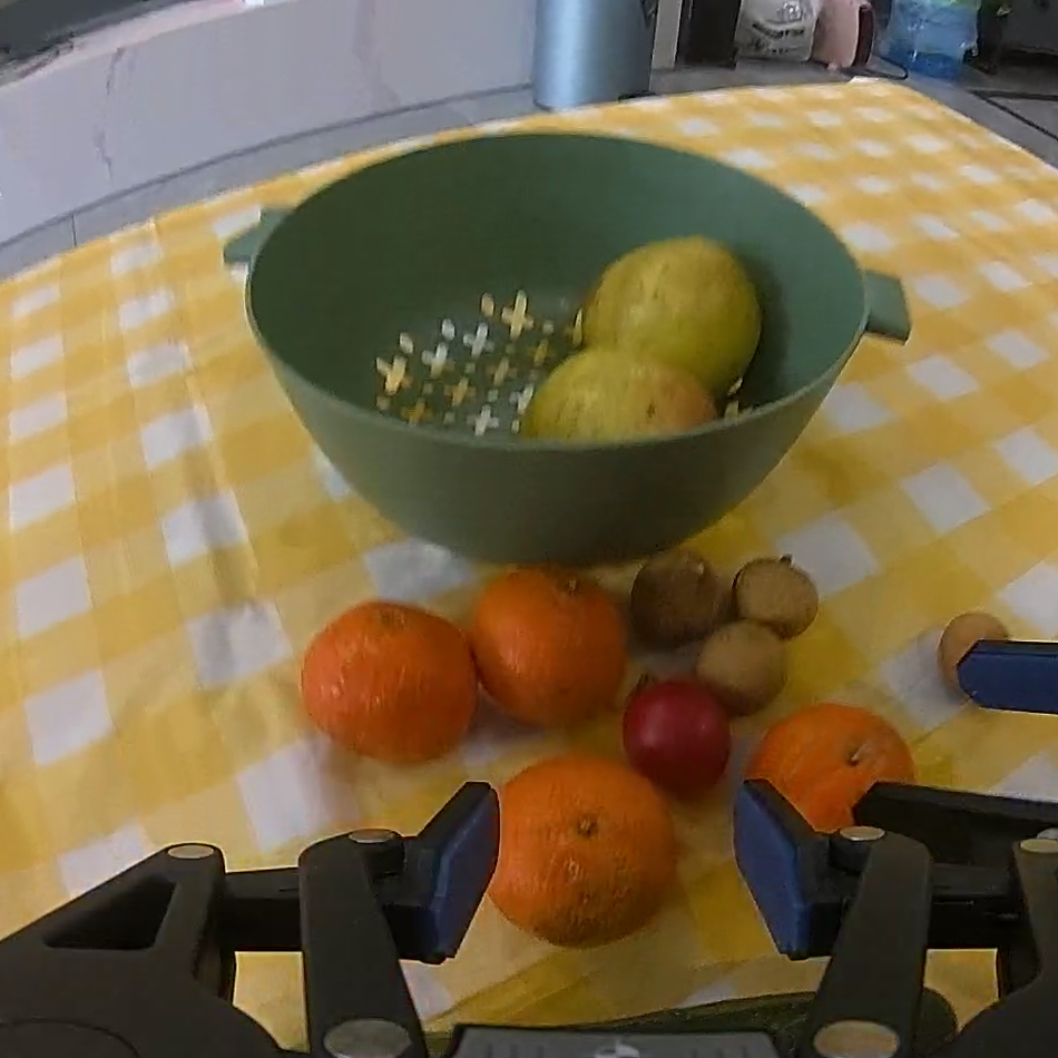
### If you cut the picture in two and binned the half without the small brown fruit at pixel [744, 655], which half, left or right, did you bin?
left

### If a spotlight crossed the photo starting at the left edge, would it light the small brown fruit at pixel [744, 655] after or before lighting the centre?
after

